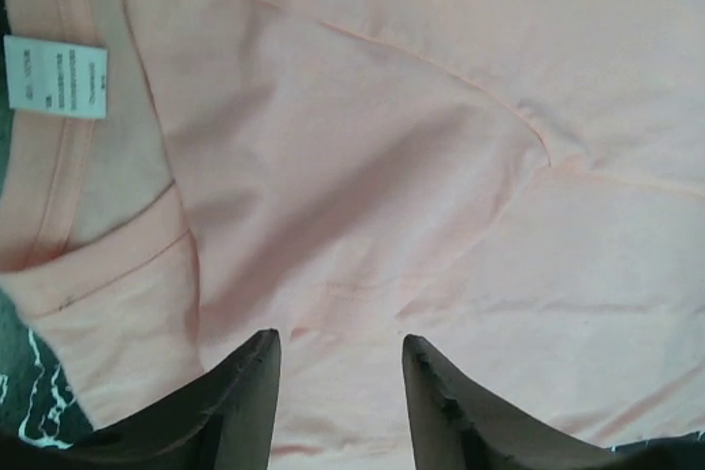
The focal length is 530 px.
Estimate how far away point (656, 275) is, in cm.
38.1
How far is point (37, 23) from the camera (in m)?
0.190
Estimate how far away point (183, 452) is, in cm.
6.7
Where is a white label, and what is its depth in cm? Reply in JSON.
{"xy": [53, 76], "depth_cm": 19.6}
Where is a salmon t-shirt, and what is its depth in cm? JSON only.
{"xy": [501, 151], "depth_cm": 29.0}
